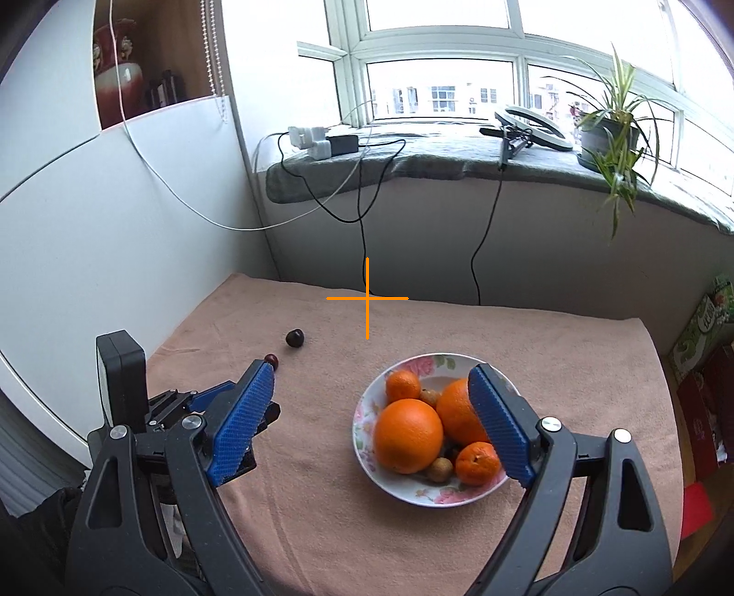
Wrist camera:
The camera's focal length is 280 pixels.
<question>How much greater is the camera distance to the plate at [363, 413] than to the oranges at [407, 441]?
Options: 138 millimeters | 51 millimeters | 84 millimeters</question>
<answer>51 millimeters</answer>
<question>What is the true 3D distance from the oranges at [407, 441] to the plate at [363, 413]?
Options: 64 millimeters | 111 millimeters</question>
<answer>64 millimeters</answer>
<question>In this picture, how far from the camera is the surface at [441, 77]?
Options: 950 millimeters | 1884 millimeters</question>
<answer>950 millimeters</answer>
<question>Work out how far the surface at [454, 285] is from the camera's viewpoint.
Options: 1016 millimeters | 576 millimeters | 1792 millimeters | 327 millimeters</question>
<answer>576 millimeters</answer>
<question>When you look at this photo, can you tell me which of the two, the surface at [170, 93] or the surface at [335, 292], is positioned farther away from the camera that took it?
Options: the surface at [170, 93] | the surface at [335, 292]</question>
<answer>the surface at [170, 93]</answer>
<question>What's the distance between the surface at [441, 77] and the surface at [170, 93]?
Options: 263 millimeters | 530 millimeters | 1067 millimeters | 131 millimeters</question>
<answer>1067 millimeters</answer>
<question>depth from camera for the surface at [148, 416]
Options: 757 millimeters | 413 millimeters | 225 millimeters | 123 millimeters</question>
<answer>123 millimeters</answer>
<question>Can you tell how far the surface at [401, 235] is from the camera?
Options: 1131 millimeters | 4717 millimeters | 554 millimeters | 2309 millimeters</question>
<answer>554 millimeters</answer>
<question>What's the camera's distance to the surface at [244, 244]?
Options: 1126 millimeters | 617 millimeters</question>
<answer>617 millimeters</answer>
